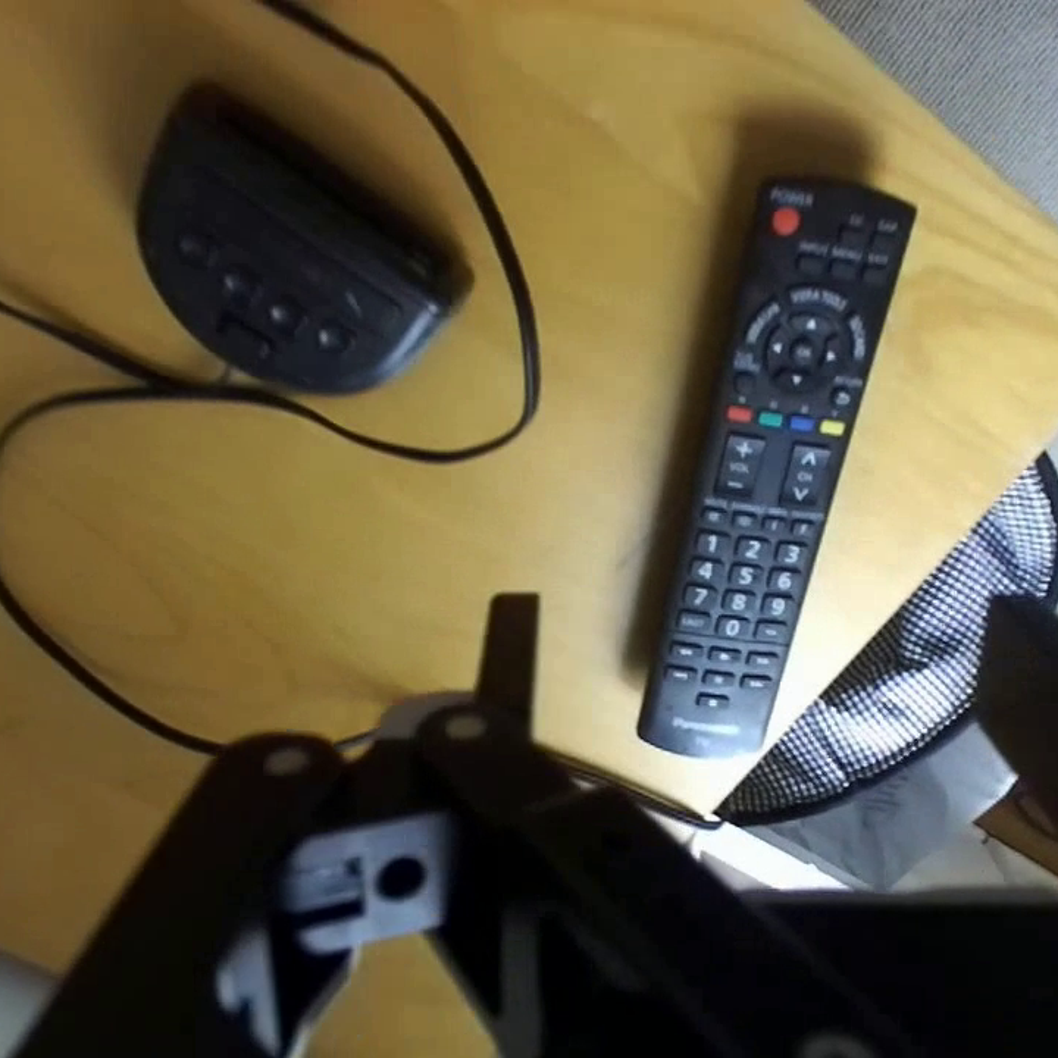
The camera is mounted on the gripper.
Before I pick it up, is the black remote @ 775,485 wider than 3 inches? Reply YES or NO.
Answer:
NO
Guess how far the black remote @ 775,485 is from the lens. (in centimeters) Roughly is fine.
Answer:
~37 centimeters
